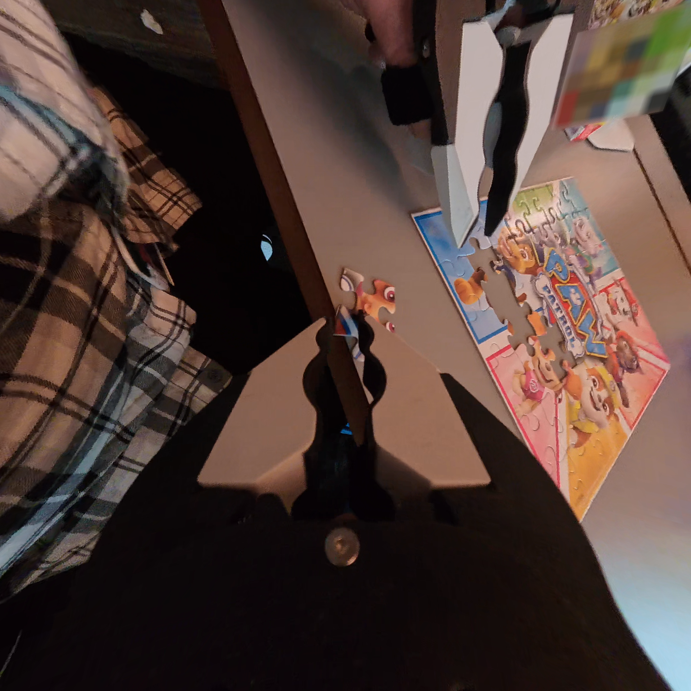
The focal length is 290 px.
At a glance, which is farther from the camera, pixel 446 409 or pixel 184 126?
pixel 184 126

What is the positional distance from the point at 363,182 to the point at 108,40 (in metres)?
1.221

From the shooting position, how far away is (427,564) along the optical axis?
4.7 centimetres

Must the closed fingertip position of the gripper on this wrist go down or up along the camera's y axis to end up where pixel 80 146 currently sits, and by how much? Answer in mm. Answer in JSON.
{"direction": "up", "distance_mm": 54}

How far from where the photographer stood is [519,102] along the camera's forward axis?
6.07 inches

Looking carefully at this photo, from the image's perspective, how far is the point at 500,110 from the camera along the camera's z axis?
0.168m

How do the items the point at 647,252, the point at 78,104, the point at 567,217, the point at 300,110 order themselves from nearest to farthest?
the point at 78,104
the point at 300,110
the point at 567,217
the point at 647,252

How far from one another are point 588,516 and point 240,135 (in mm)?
440

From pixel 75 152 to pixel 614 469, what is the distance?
1.206 ft

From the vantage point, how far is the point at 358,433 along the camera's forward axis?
157mm

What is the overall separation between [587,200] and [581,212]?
0.095 feet

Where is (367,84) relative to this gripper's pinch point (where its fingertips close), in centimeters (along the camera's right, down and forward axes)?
(1.5, -16.9, 5.2)

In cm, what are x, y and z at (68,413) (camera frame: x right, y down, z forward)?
(-11.9, 2.9, 12.4)

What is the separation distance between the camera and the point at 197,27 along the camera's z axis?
3.189 feet

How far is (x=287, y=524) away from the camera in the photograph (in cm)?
5.2

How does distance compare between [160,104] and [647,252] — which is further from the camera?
[647,252]

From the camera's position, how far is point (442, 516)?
64 millimetres

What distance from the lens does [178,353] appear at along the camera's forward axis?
19.4 cm

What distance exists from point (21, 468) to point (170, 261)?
16.8cm

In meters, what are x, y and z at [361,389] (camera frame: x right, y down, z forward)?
(0.008, 0.023, 0.149)

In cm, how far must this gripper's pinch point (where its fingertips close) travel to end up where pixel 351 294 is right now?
1.4

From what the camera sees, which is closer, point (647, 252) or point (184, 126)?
point (184, 126)

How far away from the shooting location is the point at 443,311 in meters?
0.186

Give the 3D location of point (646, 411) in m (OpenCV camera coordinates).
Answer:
(0.280, 0.062, 0.270)

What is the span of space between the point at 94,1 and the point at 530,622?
4.925 feet

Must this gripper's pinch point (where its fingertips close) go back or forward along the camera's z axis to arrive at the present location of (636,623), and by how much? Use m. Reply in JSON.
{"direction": "forward", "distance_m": 0.044}

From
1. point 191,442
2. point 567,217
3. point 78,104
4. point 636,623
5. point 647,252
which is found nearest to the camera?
point 191,442
